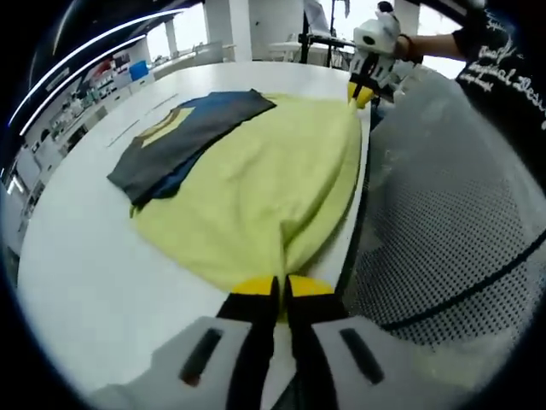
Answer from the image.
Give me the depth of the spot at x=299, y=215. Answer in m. 0.151 m
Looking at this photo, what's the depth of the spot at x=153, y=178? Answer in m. 0.199 m
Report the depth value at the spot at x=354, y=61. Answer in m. 0.239 m
